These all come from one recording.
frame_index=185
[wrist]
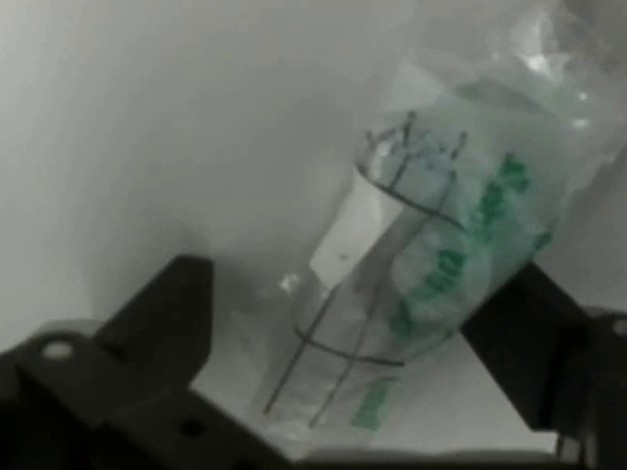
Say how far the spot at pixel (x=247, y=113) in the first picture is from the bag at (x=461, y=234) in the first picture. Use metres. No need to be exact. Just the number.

0.04

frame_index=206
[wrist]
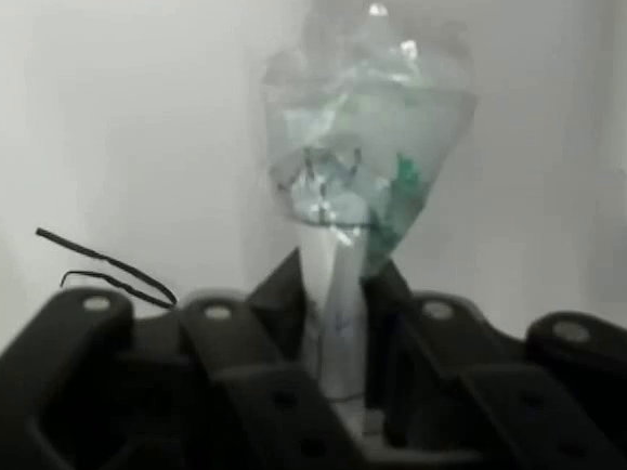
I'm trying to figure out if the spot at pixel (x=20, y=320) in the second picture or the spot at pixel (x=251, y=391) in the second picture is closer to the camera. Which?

spot at pixel (x=251, y=391) in the second picture

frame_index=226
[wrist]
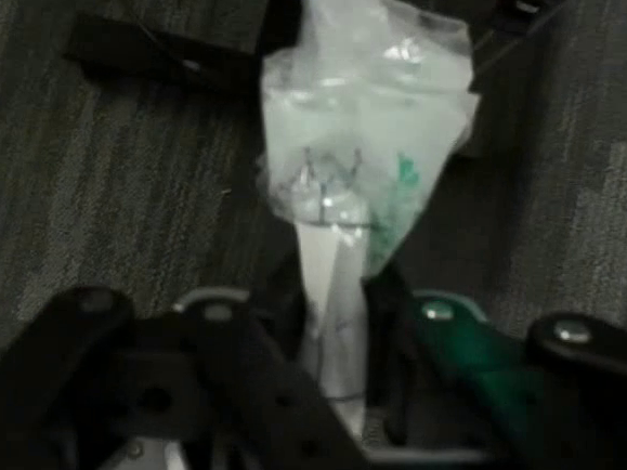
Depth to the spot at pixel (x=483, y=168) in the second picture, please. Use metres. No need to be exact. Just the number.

0.30

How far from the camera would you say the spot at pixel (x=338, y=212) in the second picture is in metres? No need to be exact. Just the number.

0.14

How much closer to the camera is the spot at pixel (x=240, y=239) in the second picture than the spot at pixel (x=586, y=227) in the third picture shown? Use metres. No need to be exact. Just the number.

0.95

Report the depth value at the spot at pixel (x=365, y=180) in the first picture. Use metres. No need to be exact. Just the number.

0.15

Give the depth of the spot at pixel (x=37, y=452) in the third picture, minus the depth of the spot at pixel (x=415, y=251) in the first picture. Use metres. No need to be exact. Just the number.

-0.06

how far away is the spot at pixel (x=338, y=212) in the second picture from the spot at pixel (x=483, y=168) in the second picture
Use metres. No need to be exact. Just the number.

0.18

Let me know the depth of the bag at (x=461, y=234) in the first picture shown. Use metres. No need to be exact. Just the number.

0.14

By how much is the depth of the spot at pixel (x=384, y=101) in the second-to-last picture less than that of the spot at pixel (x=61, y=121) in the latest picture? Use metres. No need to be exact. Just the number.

1.01

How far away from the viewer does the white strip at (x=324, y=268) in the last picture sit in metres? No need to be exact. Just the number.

0.14

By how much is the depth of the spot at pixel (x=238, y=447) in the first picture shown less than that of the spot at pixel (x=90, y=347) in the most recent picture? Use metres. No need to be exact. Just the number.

0.02

